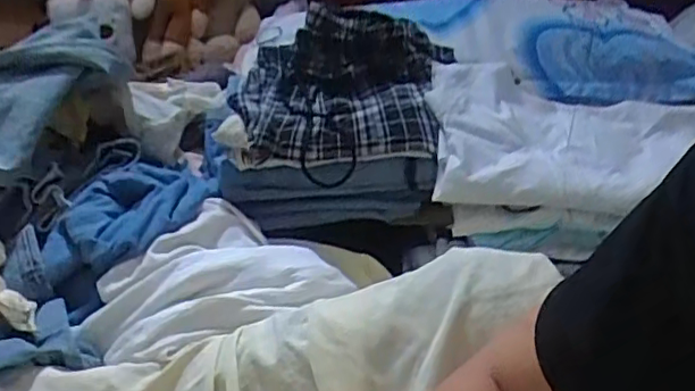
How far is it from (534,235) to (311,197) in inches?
9.88

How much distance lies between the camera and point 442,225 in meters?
0.780

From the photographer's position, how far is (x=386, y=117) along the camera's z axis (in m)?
0.764

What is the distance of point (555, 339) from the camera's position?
1.106 ft

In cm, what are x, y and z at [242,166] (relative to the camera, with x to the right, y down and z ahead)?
(-11.7, -3.2, 73.3)

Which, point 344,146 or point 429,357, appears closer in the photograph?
point 429,357

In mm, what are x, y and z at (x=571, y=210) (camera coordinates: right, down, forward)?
(236, 16, 696)

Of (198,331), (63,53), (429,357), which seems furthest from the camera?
(63,53)

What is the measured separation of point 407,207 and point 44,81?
1.460 feet

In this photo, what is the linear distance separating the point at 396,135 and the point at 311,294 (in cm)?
22.1

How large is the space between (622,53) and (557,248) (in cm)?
52.7

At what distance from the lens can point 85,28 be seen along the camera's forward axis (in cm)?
80.3

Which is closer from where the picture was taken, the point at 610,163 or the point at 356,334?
the point at 356,334

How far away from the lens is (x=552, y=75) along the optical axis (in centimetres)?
107.4

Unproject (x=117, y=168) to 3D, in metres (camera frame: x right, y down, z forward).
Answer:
(-0.275, -0.032, 0.788)

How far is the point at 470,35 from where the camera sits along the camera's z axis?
109.2 centimetres

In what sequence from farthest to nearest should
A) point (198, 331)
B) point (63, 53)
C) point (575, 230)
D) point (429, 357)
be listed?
point (63, 53) > point (575, 230) > point (198, 331) > point (429, 357)

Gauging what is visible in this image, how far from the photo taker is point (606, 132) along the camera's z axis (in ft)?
2.629

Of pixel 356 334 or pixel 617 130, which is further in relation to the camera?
pixel 617 130

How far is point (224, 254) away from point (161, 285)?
6.8cm

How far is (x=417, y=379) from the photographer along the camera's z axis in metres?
0.471

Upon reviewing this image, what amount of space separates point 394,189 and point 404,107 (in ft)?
0.336

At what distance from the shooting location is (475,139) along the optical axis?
2.461 ft
